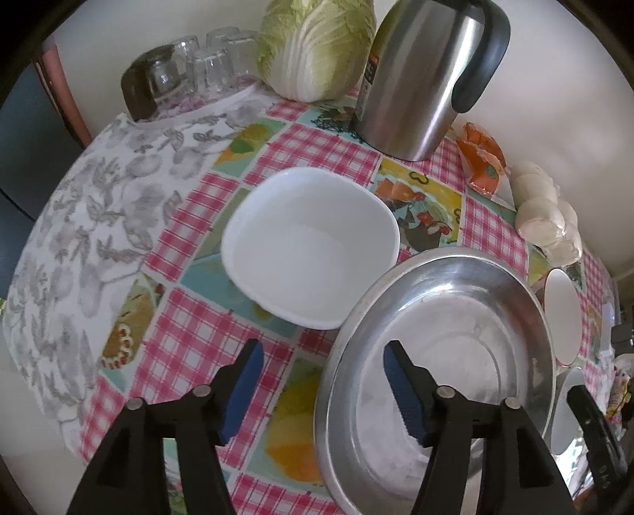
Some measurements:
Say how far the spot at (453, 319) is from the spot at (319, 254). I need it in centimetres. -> 12.5 centimeters
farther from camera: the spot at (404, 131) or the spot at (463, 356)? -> the spot at (404, 131)
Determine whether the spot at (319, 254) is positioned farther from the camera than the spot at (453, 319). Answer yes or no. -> yes
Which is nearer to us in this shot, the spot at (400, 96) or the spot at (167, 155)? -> the spot at (400, 96)
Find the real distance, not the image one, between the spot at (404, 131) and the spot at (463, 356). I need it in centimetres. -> 24.3 centimeters
